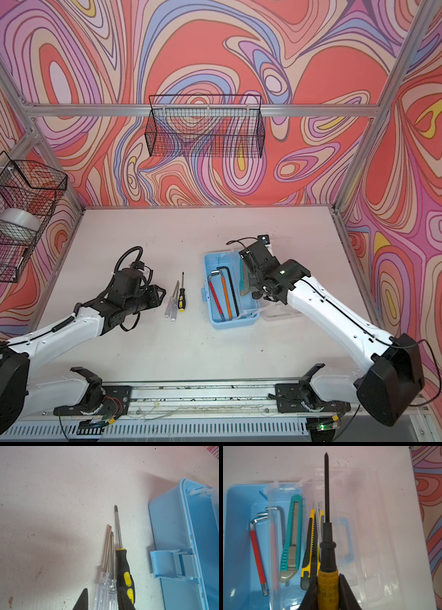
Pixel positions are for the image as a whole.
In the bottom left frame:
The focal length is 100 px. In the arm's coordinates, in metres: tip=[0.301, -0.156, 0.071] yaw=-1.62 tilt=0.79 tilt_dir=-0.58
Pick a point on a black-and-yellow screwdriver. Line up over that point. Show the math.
Black-and-yellow screwdriver: pixel (124, 567)
Where the gripper would land: (82, 582)
Offset right in the image ≈ 0.061 m
Offset up in the image ≈ 0.019 m
Image right, in the arm's axes = (cos(yaw), sin(yaw)) = (cos(-1.62), sin(-1.62)) = (-0.049, -0.999)
Image up, in the arm's axes = (-sin(yaw), cos(yaw)) = (0.999, -0.049)
Move = offset right × image right + offset up × image up = 0.061 × (-0.049, -0.999) + 0.019 × (0.999, -0.049) = (0.016, -0.062) m
New position = tip + move = (0.301, -0.156) + (0.016, -0.062) = (0.317, -0.218) m
Distance to move = √(0.016² + (-0.062)²) = 0.064 m
Lined up before the move (within 0.02 m)? 0.064 ≥ 0.02, so no
